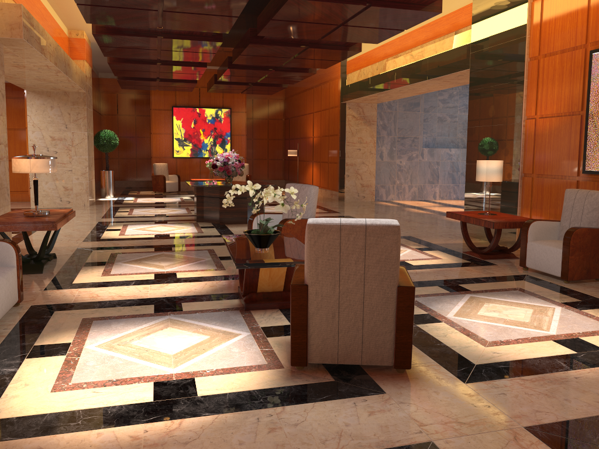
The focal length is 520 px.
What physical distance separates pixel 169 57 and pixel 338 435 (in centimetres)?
965

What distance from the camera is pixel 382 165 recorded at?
14.8m

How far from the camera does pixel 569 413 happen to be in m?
2.71

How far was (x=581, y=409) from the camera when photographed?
2758mm

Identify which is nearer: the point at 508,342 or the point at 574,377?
the point at 574,377

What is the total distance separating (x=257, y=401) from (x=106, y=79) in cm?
1835

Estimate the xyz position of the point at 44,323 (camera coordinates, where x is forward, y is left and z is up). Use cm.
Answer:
(404, 199, -93)

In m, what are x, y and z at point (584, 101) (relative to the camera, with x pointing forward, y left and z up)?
(6.31, -3.47, 1.25)

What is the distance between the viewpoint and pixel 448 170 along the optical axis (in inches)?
605

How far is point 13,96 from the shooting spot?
13169 millimetres

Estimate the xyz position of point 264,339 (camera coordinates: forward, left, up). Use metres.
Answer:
(3.75, 0.26, -0.98)

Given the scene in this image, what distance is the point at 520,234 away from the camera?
656cm

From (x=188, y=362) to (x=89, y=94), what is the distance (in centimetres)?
1148

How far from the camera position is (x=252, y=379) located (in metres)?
3.09

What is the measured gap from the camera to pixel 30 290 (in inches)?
196

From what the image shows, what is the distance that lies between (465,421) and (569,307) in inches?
99.3

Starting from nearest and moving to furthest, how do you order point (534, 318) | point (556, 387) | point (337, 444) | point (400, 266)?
point (337, 444) → point (556, 387) → point (400, 266) → point (534, 318)

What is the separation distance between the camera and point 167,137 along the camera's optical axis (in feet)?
57.5

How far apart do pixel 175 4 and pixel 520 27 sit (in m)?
4.77

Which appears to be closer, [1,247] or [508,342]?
[508,342]

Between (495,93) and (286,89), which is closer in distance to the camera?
(495,93)

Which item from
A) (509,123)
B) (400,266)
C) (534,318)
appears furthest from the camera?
(509,123)

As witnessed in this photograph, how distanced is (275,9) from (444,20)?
3599mm
